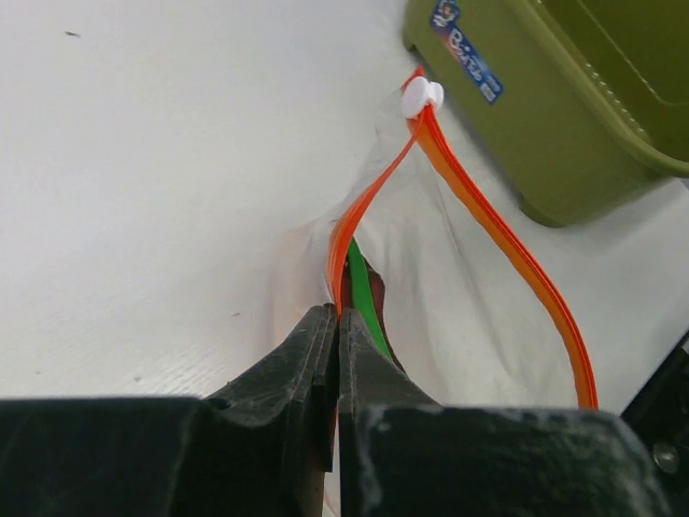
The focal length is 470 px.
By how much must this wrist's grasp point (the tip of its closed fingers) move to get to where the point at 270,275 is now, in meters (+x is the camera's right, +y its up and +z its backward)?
(-0.064, 0.003, -0.271)

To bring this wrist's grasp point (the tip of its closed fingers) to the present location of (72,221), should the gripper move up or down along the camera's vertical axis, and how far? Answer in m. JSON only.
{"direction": "up", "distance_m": 0.049}

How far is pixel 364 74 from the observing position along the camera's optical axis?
535 mm

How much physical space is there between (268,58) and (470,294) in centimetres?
32.8

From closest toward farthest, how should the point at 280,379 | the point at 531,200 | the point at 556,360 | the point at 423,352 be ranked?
1. the point at 280,379
2. the point at 423,352
3. the point at 556,360
4. the point at 531,200

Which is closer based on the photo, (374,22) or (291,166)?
(291,166)

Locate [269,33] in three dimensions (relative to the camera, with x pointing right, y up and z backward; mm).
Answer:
(-83, 248, -519)

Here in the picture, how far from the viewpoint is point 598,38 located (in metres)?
0.607

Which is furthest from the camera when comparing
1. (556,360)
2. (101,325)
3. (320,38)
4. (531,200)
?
(320,38)

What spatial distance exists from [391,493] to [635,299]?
23.64 inches

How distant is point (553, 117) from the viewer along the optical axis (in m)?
0.420

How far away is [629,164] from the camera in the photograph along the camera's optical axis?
0.389 meters

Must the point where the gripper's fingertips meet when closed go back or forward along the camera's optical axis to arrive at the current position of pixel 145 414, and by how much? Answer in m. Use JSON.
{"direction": "back", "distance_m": 0.116}

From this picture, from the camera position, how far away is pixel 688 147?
538 mm

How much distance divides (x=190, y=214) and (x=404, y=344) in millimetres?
225

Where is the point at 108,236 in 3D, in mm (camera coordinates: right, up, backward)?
(-198, 18, -394)

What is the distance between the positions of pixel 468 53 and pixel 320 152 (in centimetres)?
18.1

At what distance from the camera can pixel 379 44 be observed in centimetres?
55.9

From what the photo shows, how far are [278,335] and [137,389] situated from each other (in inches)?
4.56

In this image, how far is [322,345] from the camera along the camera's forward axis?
111mm

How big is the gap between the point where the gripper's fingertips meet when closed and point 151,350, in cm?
27.4

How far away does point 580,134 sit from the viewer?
1.330 feet

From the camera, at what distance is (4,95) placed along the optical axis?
0.413 metres

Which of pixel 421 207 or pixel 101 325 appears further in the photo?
pixel 421 207

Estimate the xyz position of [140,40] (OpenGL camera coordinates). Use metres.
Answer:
(-0.204, 0.218, -0.471)

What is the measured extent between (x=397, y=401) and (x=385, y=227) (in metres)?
0.382
